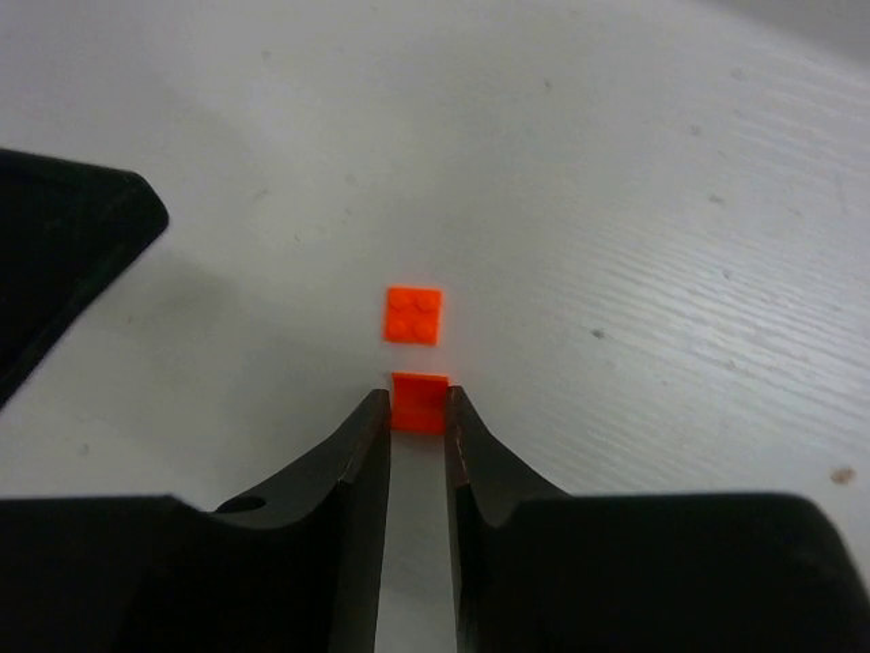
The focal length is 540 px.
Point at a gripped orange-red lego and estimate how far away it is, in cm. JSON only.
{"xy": [420, 404], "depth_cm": 15.4}
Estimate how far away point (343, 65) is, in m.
0.167
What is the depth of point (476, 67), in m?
0.160
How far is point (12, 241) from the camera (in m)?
0.086
